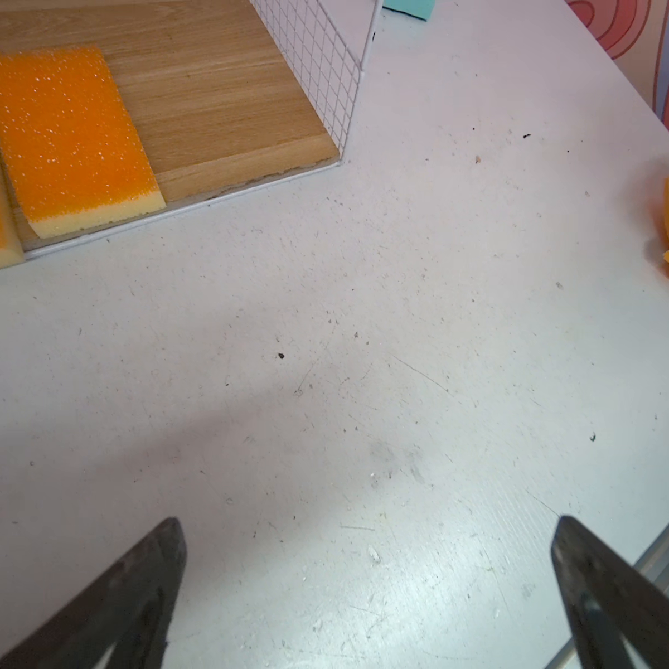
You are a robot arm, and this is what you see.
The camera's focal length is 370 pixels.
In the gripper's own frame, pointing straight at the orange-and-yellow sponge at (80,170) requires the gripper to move up.
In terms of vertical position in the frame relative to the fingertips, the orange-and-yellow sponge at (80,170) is further up.
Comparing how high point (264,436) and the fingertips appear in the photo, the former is higher.
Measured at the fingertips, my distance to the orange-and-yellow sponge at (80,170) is 251 mm.
